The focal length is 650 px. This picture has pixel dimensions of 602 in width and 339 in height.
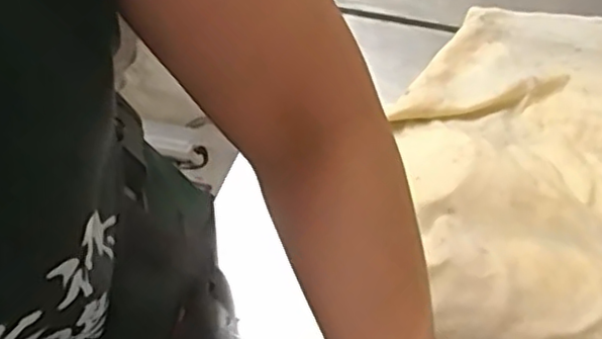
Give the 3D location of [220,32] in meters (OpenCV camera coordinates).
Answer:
(-0.033, -0.060, 0.304)

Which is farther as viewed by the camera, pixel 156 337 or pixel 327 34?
pixel 156 337

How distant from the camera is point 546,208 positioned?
531 mm

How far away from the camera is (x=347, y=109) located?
1.069 feet

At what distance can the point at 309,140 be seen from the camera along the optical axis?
0.323m

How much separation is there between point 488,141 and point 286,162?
12.37 inches

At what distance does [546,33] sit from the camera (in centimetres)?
68.1

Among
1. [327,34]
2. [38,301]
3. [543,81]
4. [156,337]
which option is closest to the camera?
[38,301]

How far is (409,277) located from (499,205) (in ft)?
0.791

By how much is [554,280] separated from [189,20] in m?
0.350

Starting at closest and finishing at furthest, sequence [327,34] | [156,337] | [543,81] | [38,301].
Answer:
1. [38,301]
2. [327,34]
3. [156,337]
4. [543,81]

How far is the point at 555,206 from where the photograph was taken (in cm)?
53.5

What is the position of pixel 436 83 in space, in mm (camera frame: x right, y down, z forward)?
(138, -86, 651)

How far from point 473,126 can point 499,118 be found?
3.2cm

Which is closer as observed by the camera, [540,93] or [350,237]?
[350,237]

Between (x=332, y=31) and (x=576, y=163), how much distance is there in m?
0.337

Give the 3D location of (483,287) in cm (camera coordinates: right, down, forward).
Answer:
(14.5, 9.3, 49.6)

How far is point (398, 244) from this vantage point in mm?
332

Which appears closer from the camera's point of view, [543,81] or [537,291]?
[537,291]

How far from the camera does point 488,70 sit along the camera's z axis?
665mm

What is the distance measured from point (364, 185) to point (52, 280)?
0.144m

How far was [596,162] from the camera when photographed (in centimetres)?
55.4

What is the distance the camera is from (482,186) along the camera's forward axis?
1.828 ft
